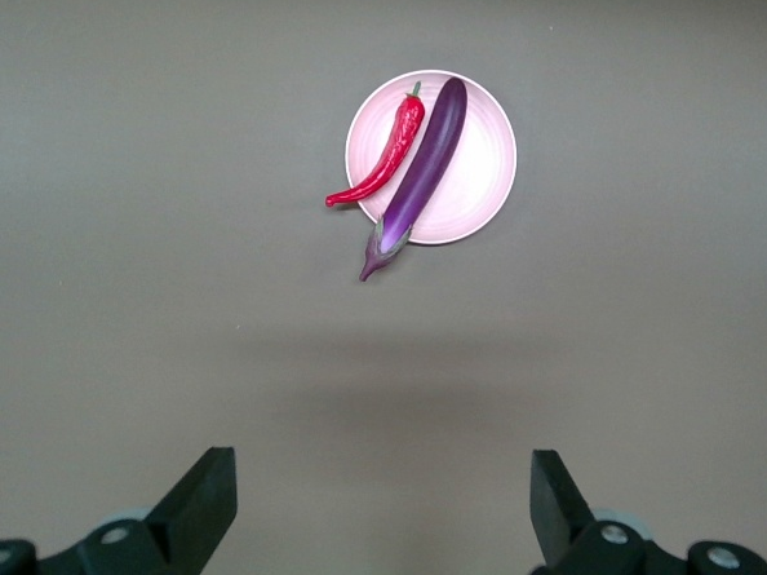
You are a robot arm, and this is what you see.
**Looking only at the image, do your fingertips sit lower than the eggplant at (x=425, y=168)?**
Yes.

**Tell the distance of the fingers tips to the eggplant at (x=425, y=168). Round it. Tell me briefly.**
Looks like 43cm.

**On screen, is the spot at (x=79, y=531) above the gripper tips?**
No.

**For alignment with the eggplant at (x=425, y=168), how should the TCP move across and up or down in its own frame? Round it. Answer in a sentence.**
Go 2cm to the right and 14cm up.

